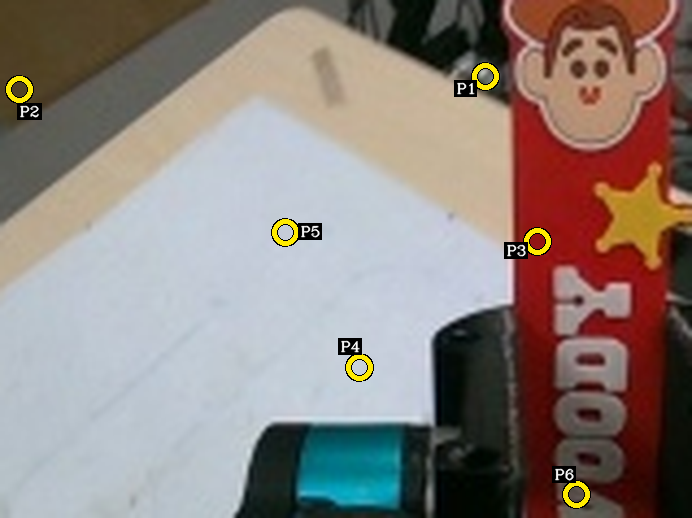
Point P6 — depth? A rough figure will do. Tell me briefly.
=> The range from the camera to point P6 is 10 cm.
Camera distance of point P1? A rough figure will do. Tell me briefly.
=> From where the picture was taken, point P1 is about 151 cm away.
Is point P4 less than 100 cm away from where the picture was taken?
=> Yes.
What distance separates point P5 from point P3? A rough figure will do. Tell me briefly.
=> Point P5 and point P3 sit about 45 cm from each other.
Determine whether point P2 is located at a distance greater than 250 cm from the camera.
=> No.
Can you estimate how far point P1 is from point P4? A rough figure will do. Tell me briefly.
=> Measured point to point, point P4 and point P1 are 113 cm apart.
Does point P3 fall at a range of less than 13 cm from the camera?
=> Yes.
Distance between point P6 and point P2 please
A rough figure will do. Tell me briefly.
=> As the crow flies, point P6 to point P2 is 196 cm.
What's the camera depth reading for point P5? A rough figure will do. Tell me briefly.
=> The z-distance from the camera to point P5 is 54 cm.
